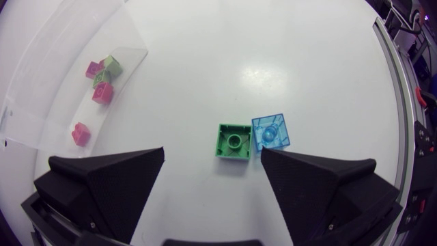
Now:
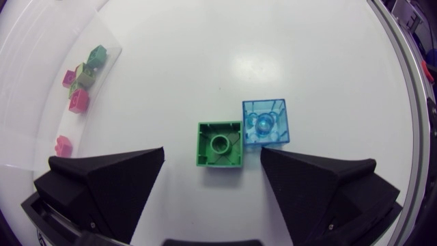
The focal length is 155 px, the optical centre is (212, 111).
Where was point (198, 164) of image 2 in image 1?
[216, 154]
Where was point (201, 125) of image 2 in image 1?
[221, 125]
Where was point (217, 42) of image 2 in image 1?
[236, 58]
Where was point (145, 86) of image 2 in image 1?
[170, 88]
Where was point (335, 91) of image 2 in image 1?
[329, 108]
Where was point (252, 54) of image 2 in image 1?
[264, 72]
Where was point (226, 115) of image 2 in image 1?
[239, 120]
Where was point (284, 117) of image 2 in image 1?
[283, 126]
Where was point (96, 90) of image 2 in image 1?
[120, 85]
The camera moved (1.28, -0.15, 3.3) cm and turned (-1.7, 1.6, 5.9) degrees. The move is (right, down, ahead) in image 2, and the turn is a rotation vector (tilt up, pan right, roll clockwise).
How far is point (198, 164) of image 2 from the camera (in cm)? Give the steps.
Match in image 1: (216, 154)
Lens distortion: small
Without the rotation = (216, 154) rotated by (1.7, -1.6, -5.9) degrees = (216, 149)
Shift in x = 216 - 198 = 18 px
Pixels from centre = 216 - 212 = 4 px
Depth = (focal length * move right - pixels from centre * move ahead) / shift = (155 * 1.28 - 4 * 3.3) / 18 = (198.4 - 13.2) / 18 = 185.2 / 18 = 10.3 cm
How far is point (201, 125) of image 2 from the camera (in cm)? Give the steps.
Match in image 1: (221, 125)
Lens distortion: small
Without the rotation = (221, 125) rotated by (1.7, -1.6, -5.9) degrees = (218, 120)
Shift in x = 218 - 201 = 17 px
Pixels from centre = 218 - 212 = 6 px
Depth = (focal length * move right - pixels from centre * move ahead) / shift = (155 * 1.28 - 6 * 3.3) / 17 = (198.4 - 19.8) / 17 = 178.6 / 17 = 10.5 cm
